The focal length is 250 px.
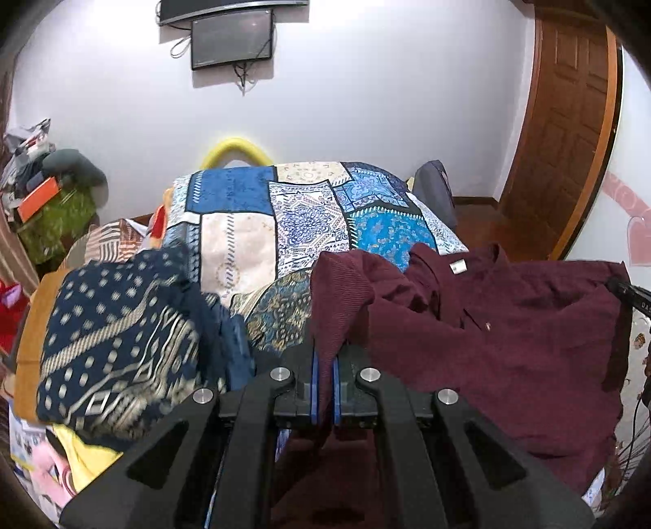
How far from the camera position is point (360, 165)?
71.6cm

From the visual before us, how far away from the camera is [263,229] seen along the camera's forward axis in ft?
1.702

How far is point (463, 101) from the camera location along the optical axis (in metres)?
1.186

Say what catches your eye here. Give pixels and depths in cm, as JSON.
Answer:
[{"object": "patchwork bedspread", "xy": [284, 219], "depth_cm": 55.5}]

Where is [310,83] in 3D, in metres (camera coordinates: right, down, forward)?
(-0.078, -0.877, 0.995)

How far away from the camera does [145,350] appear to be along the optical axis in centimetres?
16.4

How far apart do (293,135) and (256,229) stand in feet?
2.876

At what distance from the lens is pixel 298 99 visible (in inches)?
40.97

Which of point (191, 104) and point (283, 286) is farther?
point (191, 104)

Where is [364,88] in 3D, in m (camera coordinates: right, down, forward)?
(0.201, -0.908, 1.067)

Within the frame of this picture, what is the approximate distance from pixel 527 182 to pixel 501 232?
479 mm

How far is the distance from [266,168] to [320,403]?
654mm

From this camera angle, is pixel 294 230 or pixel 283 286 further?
pixel 294 230

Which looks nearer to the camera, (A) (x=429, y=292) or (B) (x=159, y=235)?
(A) (x=429, y=292)

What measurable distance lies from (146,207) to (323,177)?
1.133 metres

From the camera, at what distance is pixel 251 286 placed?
1.524 ft

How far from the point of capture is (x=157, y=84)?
751 mm

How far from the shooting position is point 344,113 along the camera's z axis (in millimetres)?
1143
